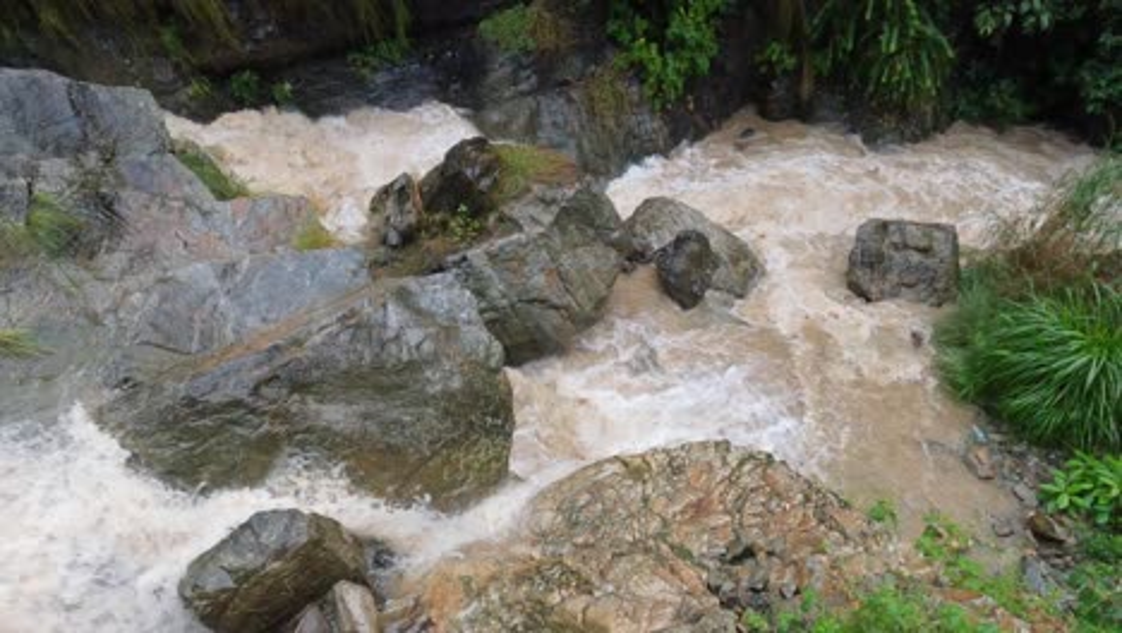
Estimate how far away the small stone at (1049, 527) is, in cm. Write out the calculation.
Edge pixels: (1026, 518), (1073, 540)
True size: about 29.8 cm
Size in pixels = sqrt((1073 - 1026)^2 + (540 - 518)^2) = 52 px
Focal length: about 840 px
Depth = focal length * true size / size in pixels = 840 * 29.8 / 52 = 481.4 cm
